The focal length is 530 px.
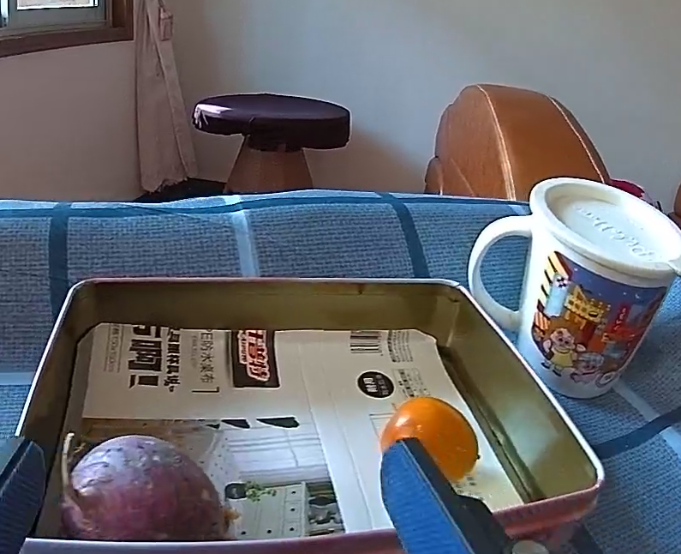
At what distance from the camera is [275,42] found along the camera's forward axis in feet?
7.372

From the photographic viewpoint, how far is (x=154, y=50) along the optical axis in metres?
2.032

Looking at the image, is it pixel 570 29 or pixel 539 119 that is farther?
pixel 570 29

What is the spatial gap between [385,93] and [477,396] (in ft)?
7.322

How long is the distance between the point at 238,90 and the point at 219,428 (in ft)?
7.765

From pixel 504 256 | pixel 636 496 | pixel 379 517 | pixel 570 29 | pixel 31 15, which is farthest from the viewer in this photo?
pixel 570 29

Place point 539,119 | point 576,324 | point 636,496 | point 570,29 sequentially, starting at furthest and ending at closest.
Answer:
point 570,29
point 539,119
point 576,324
point 636,496

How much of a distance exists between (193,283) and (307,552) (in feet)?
0.498

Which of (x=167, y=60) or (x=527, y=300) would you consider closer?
(x=527, y=300)

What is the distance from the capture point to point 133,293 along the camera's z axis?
9.47 inches

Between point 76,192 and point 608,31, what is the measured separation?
244.1 centimetres

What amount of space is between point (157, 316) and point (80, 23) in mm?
1998

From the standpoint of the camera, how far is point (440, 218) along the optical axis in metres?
0.346

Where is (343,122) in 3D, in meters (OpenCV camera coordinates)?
(0.026, -0.578, 1.931)

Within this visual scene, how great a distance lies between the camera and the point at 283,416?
23.6 centimetres

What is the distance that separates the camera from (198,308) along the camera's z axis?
256 mm

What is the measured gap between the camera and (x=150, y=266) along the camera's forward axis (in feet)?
0.894

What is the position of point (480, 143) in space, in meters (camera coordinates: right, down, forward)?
(0.381, -0.345, 1.328)

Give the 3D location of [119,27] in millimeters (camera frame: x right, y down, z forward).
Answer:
(-871, -1074, 1904)

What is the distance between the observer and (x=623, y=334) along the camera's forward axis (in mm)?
253

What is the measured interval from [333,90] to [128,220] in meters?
2.199

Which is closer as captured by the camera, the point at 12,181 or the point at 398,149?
the point at 12,181

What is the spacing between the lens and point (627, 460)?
24.1 cm
